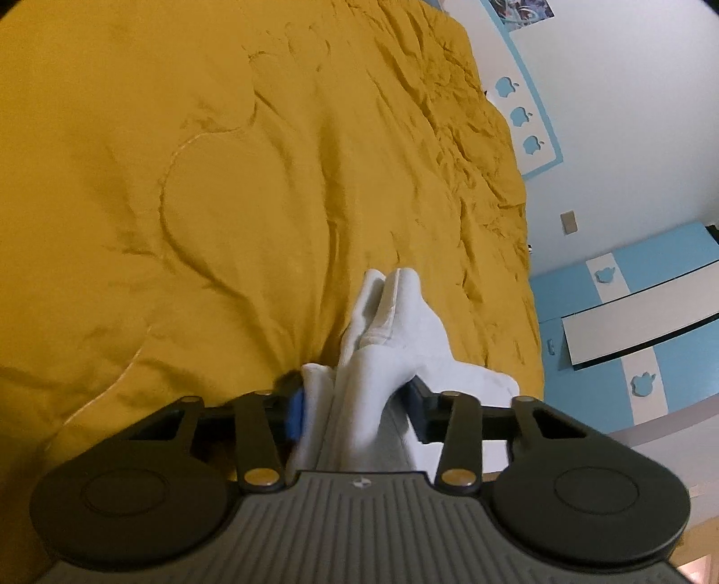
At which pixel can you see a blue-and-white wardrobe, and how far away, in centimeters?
(629, 315), 148.9 centimeters

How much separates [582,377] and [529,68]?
162.8cm

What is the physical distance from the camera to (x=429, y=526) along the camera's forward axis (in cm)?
4.9

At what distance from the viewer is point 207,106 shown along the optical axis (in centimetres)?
12.8

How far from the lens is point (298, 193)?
0.560 feet

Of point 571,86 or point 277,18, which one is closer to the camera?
point 277,18

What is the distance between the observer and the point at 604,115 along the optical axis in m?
1.23

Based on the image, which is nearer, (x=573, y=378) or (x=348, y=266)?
(x=348, y=266)

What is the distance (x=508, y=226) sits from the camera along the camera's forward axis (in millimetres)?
1066

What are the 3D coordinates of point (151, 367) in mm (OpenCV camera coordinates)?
(-62, 20, 85)

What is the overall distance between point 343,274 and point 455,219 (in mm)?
343

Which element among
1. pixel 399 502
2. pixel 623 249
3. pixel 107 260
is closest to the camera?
pixel 399 502

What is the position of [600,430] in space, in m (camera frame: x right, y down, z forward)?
(1.204, 0.650, 1.267)

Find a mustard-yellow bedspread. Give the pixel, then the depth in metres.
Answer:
(180, 135), 0.111 metres

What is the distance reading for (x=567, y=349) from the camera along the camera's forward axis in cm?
166.8

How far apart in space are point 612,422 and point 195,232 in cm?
185.9

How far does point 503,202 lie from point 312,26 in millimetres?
1002

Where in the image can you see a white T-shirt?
[391, 324]

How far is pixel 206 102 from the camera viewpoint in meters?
0.13

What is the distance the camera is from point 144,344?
84 millimetres
